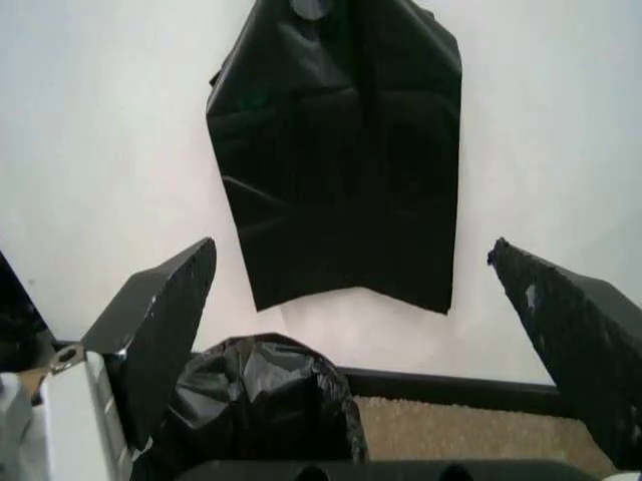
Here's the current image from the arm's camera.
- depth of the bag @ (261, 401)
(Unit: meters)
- 0.369 m
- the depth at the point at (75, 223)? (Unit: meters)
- 0.625 m
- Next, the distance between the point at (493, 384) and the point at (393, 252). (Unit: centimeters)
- 28.3 cm
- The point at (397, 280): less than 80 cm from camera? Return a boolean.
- true
